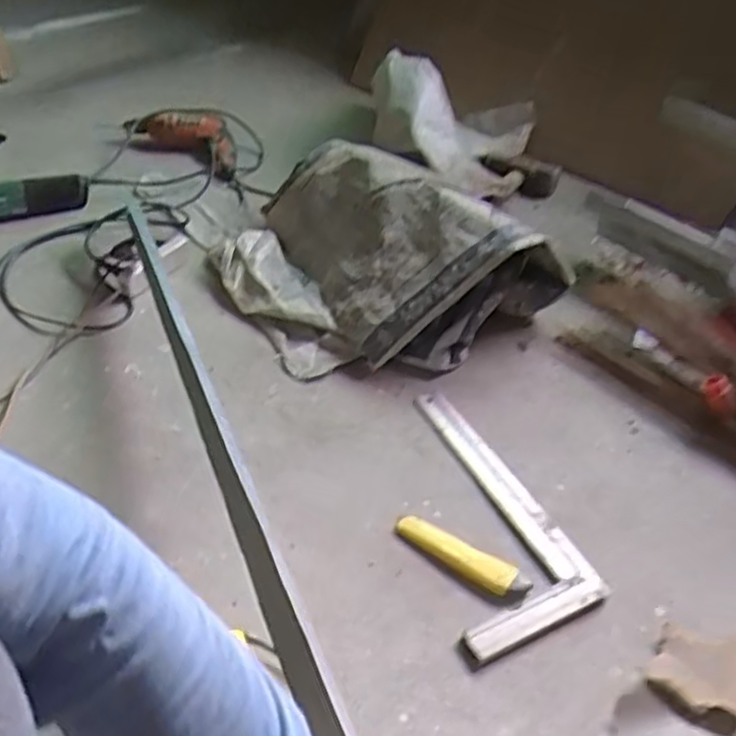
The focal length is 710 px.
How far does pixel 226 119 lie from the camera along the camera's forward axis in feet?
5.081

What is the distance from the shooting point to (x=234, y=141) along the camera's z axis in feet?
4.934

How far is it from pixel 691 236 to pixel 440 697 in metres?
0.818

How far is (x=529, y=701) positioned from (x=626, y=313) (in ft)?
1.989

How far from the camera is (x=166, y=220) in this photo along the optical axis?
4.219 ft

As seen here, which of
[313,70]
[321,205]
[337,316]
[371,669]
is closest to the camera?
[371,669]

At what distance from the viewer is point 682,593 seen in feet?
2.429

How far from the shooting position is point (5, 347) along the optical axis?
54.92 inches

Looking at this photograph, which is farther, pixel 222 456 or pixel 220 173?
pixel 220 173

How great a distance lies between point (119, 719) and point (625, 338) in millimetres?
923

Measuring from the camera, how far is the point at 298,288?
108.7 cm

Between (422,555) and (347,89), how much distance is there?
1294 mm

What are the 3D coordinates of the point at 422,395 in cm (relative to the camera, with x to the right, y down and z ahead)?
(7.3, 3.7, 96.5)

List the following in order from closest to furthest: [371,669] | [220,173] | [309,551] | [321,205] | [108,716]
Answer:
1. [108,716]
2. [371,669]
3. [309,551]
4. [321,205]
5. [220,173]

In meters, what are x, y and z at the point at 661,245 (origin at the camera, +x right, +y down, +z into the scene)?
(0.481, -0.201, 1.167)

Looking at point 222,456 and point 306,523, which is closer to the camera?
point 222,456

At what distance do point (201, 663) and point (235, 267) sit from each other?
33.78 inches

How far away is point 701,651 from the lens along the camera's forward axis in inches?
27.08

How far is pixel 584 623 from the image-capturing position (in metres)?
0.719

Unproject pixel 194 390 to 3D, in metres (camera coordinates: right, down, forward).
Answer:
(-0.197, 0.025, 0.807)

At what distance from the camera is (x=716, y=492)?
84.4 centimetres

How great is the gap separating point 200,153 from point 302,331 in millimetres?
621

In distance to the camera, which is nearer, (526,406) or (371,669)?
(371,669)
